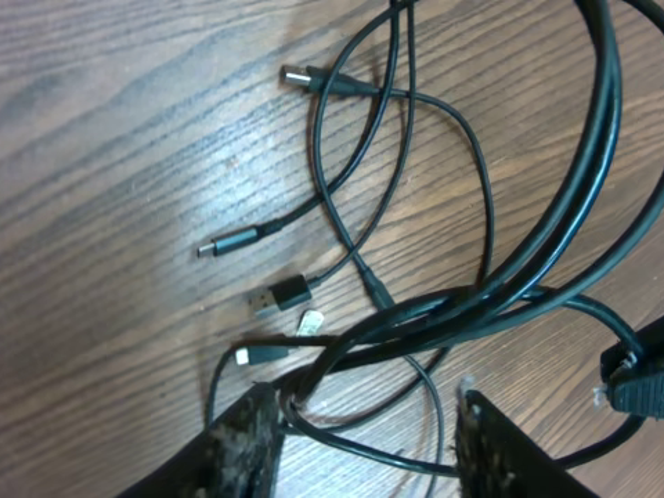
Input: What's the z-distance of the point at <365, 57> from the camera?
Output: about 25.3 cm
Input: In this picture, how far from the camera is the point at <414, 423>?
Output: about 27.7 cm
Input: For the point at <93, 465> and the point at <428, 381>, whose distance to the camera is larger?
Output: the point at <428, 381>
